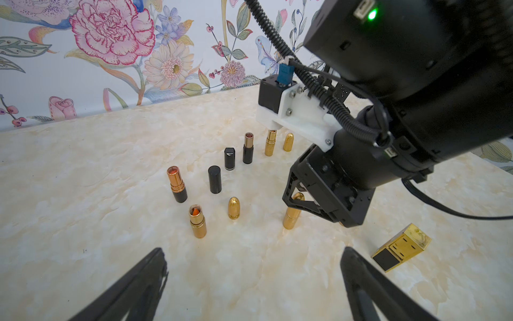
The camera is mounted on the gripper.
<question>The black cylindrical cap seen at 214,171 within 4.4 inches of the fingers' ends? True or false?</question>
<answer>false</answer>
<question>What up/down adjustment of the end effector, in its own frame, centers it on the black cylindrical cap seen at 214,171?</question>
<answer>You'd move 2.5 inches down.</answer>
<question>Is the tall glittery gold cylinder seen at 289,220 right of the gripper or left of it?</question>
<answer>Looks like right.</answer>
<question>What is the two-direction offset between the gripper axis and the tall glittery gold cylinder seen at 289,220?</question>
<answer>You'd move 2.1 inches right and 4.4 inches down.</answer>
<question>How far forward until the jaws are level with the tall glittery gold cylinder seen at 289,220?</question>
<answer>Roughly 5.3 inches.</answer>
